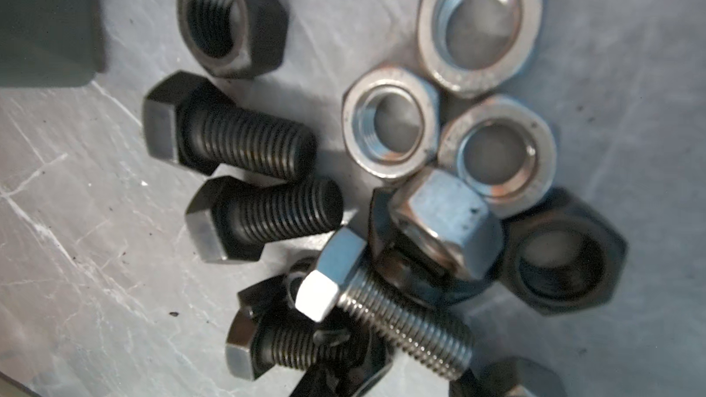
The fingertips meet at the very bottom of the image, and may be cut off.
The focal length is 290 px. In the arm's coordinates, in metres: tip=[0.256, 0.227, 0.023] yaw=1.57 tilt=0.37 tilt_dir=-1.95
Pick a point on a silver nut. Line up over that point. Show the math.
Silver nut: pixel (527, 391)
Where the gripper would land: (386, 376)
Gap right in the picture: about 0.041 m
Gap up in the picture: about 0.008 m, ignoring height (the point only appears below the landing spot because of the viewpoint)
Picture right, in the arm's axes = (cos(yaw), sin(yaw)) = (cos(1.57), sin(1.57)) = (0.001, 1.000)
Picture up, in the arm's axes = (-sin(yaw), cos(yaw)) = (-1.000, 0.001)
Move = gap right * picture right + gap up * picture up = 0.041 * (0.001, 1.000) + 0.008 * (-1.000, 0.001) = (-0.008, 0.041) m
New position = tip + move = (0.256, 0.227) + (-0.008, 0.041) = (0.248, 0.268) m
Length of the move = sqrt((-0.008)^2 + 0.041^2) = 0.042 m
Lined up before moving (within 0.02 m)? 0.042 >= 0.02, so no
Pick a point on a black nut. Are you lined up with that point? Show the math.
Black nut: pixel (565, 250)
Where the gripper would land: (386, 376)
Gap right in the picture: about 0.045 m
Gap up in the picture: about 0.045 m
Picture right, in the arm's axes = (cos(yaw), sin(yaw)) = (cos(1.57), sin(1.57)) = (0.001, 1.000)
Picture up, in the arm's axes = (-sin(yaw), cos(yaw)) = (-1.000, 0.001)
Move = gap right * picture right + gap up * picture up = 0.045 * (0.001, 1.000) + 0.045 * (-1.000, 0.001) = (-0.045, 0.045) m
New position = tip + move = (0.256, 0.227) + (-0.045, 0.045) = (0.211, 0.272) m
Length of the move = sqrt((-0.045)^2 + 0.045^2) = 0.064 m
Lined up (within 0.02 m)? 0.064 >= 0.02, so no
